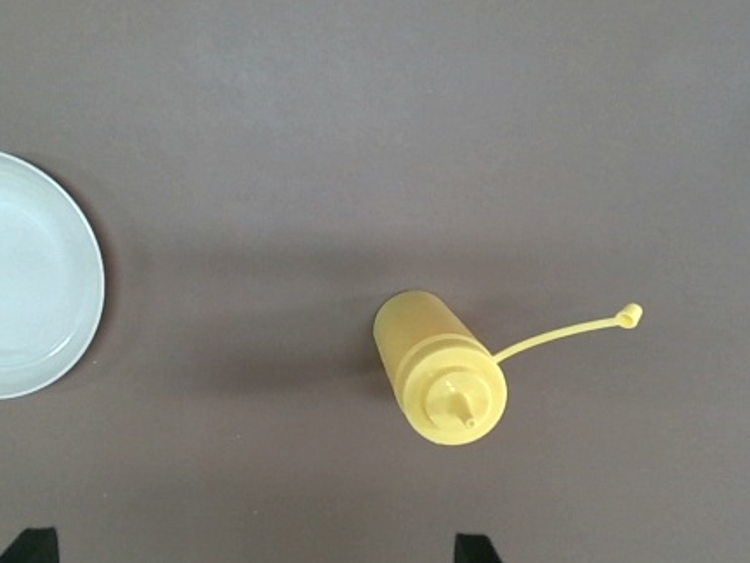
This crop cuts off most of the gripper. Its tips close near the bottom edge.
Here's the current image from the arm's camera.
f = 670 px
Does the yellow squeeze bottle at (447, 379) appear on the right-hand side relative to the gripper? Yep
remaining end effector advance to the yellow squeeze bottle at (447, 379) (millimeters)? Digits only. 221
